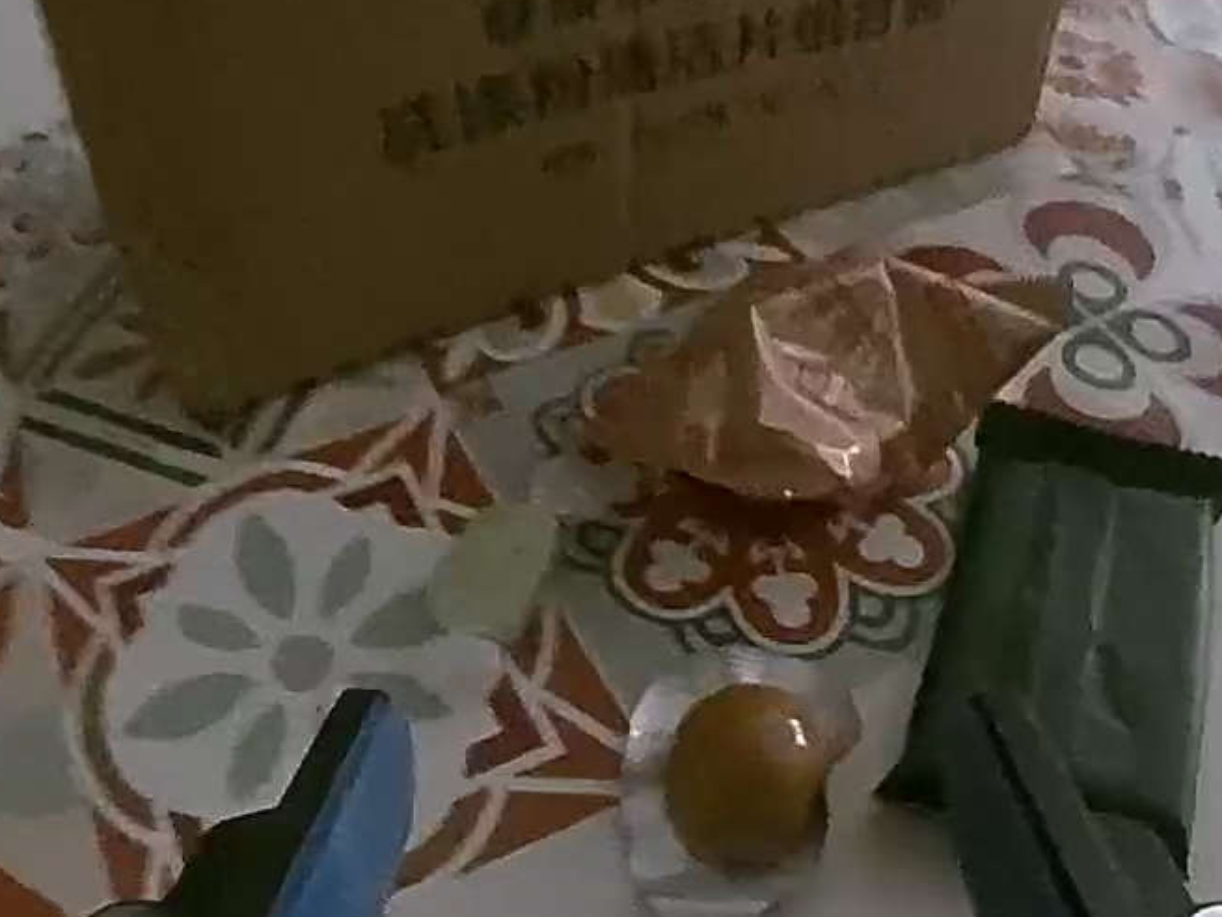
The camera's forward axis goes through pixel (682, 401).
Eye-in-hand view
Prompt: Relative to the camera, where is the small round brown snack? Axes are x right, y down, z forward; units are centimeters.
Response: (1.0, 4.7, 15.7)

